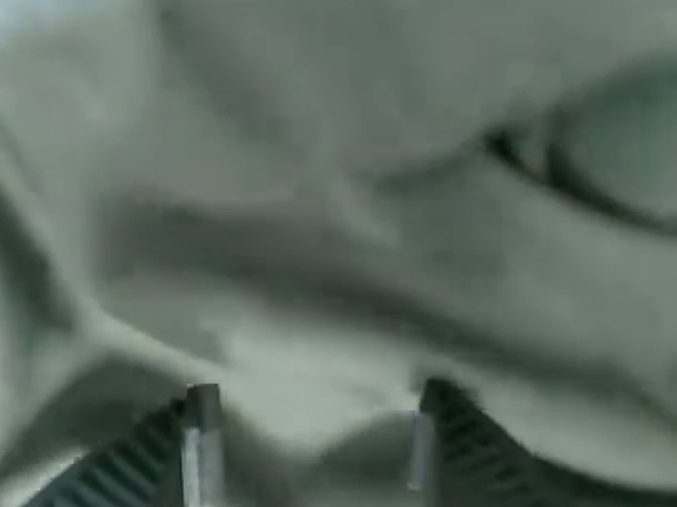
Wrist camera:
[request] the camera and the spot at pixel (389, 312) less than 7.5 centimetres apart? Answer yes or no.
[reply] No
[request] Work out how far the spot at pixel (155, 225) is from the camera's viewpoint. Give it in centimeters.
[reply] Roughly 14.5 centimetres
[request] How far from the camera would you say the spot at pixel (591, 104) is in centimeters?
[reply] Roughly 14.3 centimetres
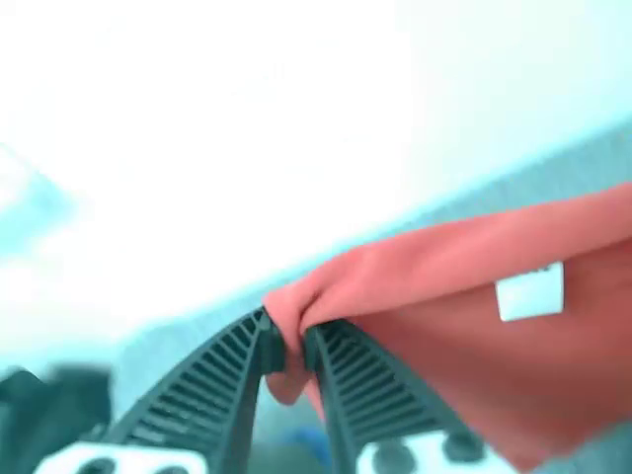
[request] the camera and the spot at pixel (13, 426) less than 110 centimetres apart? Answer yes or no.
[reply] Yes
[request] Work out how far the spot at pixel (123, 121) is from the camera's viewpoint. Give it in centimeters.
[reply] Roughly 46.7 centimetres
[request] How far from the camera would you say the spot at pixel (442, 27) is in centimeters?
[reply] Roughly 44.5 centimetres
